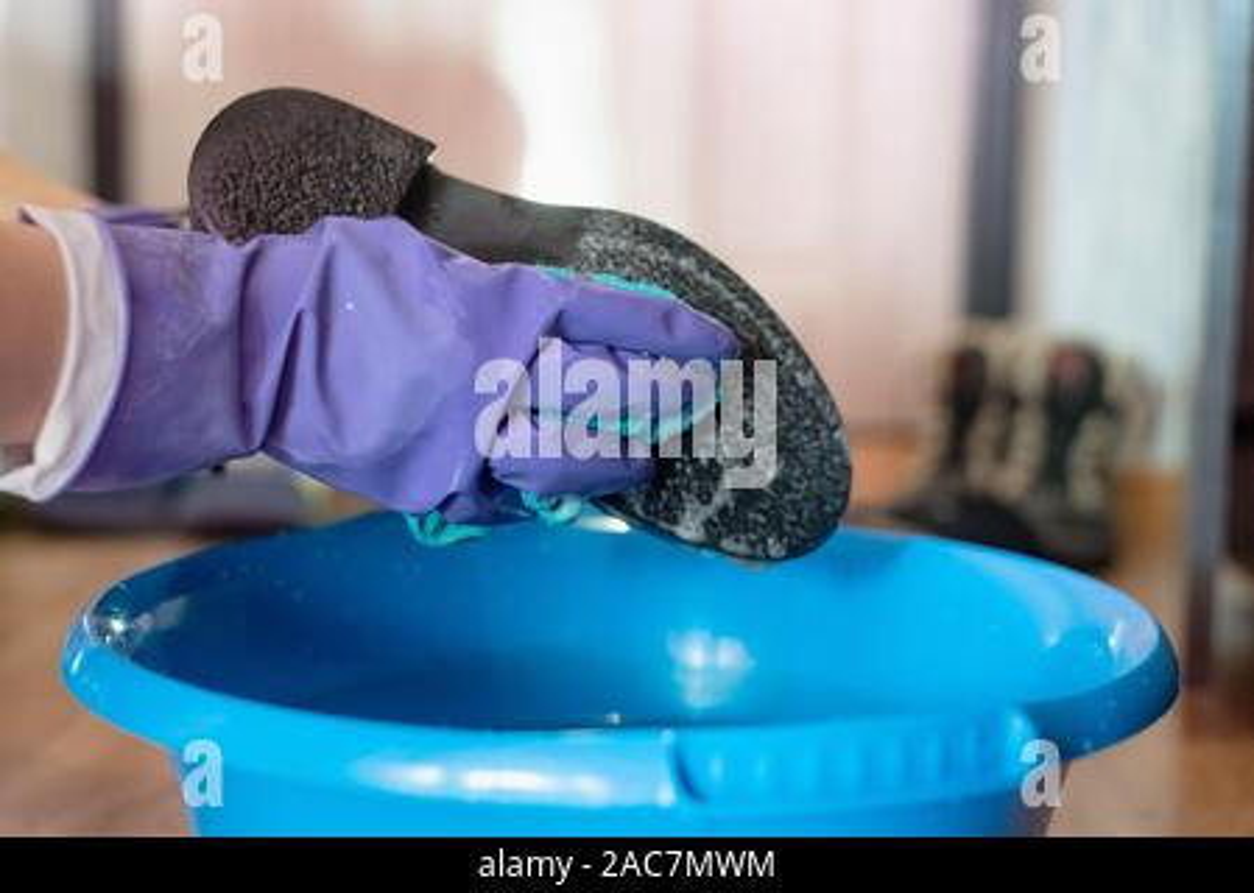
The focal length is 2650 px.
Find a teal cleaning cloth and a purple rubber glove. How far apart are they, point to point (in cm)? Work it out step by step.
Teal cleaning cloth: pixel (565, 506), depth ~ 96.0 cm
Purple rubber glove: pixel (358, 364), depth ~ 87.5 cm
Offset in the image plane ~ 8.2 cm
Depth offset = 96.0 - 87.5 = 8.5 cm
Distance = sqrt(offset in the image plane**2 + depth offset**2) = sqrt(8.2**2 + 8.5**2) = 11.8 cm
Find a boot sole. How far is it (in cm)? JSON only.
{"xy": [487, 224], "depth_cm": 99.3}
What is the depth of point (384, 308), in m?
0.877
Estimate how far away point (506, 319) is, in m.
0.892
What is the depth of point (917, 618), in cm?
117.1
